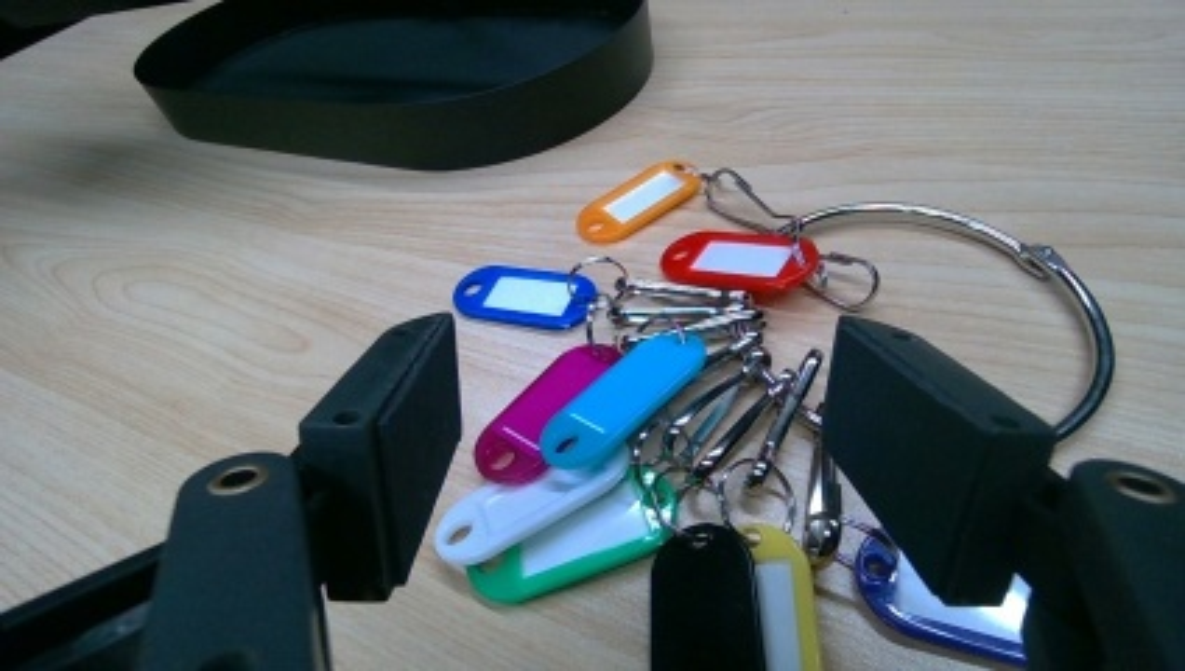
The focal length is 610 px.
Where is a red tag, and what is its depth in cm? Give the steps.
Location: (764, 264)
Edge pixels: (664, 256), (817, 267)
Apparent span = √((817 - 664)² + (267 - 256)²) = 153 px
True span ≈ 4.6 cm
Distance = focal length · true span / apparent span = 610 · 4.6 / 153 = 18.3 cm
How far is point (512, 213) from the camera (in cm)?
22.0
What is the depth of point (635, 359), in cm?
15.2
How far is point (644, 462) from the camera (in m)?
0.14
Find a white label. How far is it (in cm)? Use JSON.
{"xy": [644, 197], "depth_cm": 20.8}
